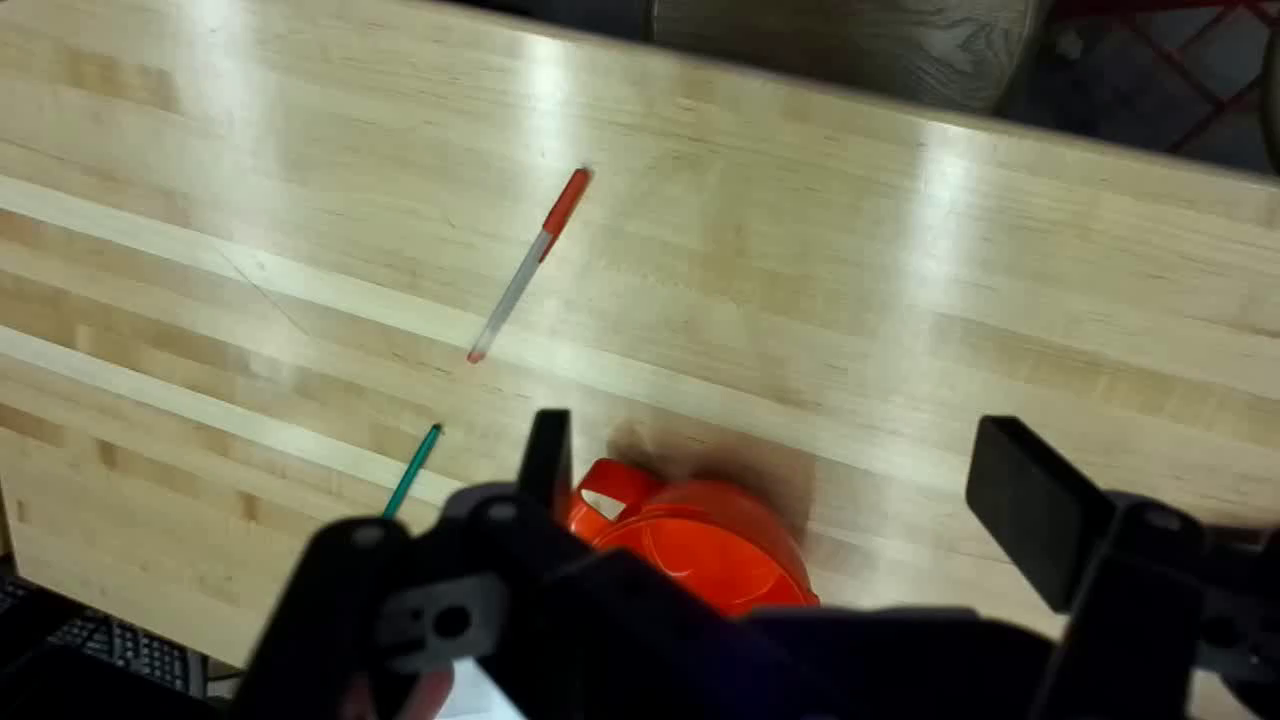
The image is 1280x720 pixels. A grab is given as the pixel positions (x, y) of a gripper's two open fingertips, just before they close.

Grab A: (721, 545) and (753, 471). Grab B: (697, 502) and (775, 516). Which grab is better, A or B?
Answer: A

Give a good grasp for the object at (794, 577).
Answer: [[725, 540], [746, 476]]

